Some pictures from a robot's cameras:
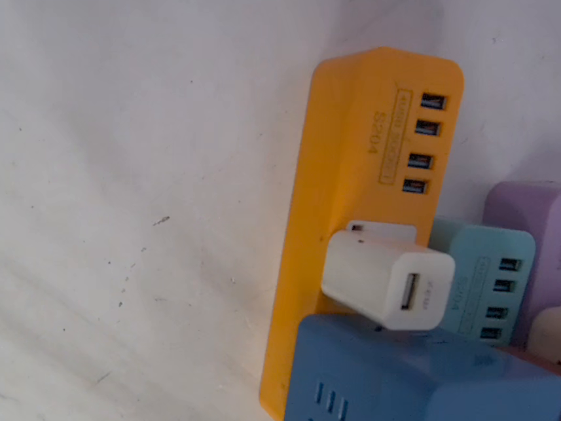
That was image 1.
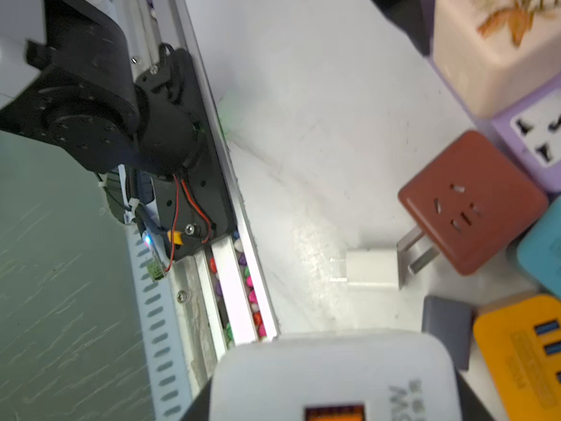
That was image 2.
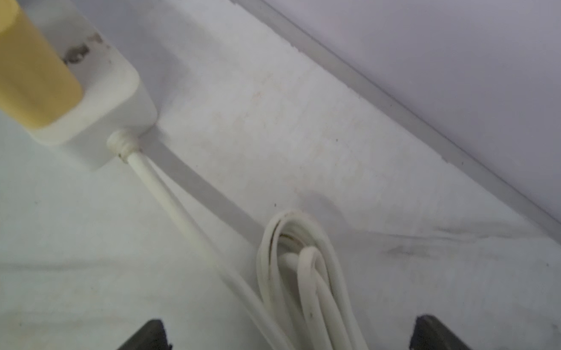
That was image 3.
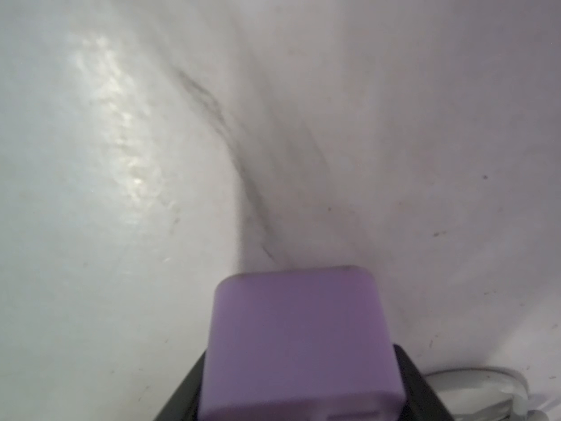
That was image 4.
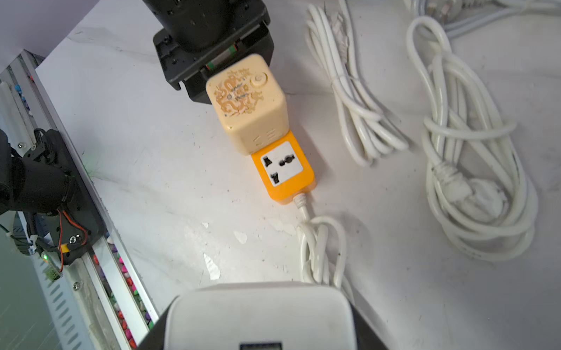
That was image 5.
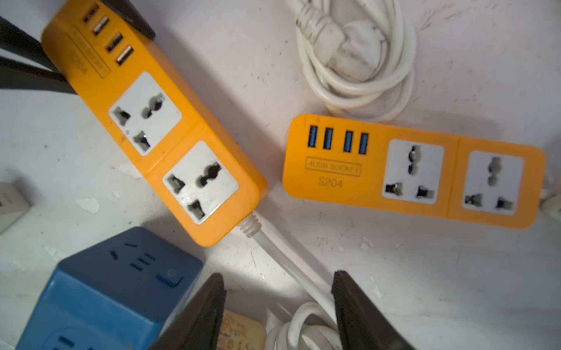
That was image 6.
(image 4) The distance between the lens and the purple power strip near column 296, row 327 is 8 cm.
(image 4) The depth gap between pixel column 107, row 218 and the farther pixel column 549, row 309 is 2 cm.
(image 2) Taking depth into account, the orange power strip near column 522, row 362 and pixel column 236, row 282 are 21 cm apart.
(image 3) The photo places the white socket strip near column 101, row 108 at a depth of 12 cm.
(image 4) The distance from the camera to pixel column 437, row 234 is 7 cm.
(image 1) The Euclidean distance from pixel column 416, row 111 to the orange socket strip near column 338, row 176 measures 4 cm.
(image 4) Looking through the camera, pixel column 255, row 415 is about 7 cm away.
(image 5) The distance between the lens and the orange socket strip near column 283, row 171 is 23 cm.
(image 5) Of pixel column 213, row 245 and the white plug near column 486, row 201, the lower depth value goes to the white plug near column 486, row 201.
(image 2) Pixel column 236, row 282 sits 29 cm from the camera.
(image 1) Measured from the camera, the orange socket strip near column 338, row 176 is 19 cm away.
